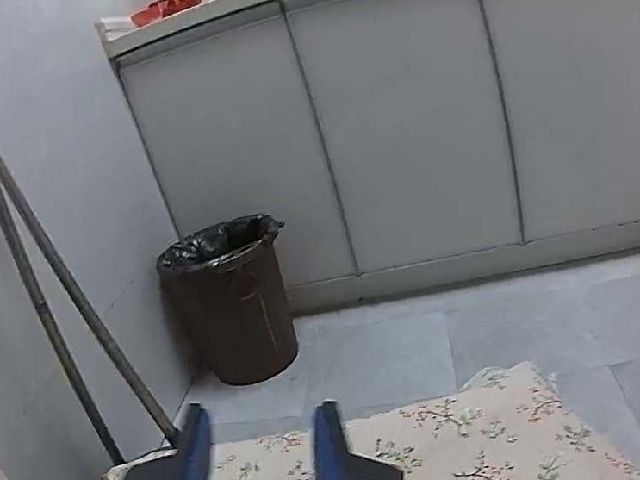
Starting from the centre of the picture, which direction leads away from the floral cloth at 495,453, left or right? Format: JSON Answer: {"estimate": "left"}
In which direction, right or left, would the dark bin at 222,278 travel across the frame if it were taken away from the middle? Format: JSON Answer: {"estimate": "left"}
